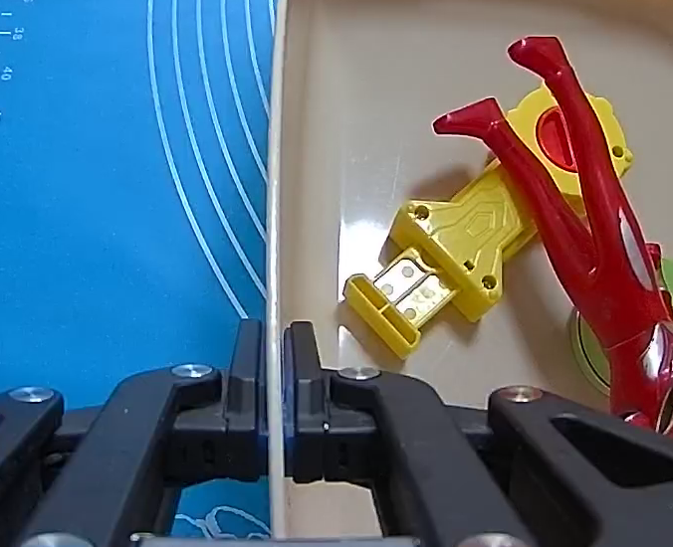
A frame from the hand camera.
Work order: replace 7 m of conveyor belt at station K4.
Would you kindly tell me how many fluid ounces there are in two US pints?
There are 32 US fluid ounces in two US pints.
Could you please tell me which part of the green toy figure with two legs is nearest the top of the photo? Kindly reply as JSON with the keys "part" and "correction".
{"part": "feet", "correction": "The toy figure with two legs is mainly red, not green."}
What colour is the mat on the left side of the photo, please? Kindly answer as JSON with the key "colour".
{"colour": "blue"}
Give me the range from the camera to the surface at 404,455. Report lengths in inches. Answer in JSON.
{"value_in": 3.2}
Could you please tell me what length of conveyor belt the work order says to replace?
7 m
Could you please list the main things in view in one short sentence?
There is a toy figure, a plastic toy with a round end, part of a round green object, a tray, a mat with curved lines and a gripper.
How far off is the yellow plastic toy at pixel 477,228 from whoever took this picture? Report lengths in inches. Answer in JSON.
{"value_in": 9.0}
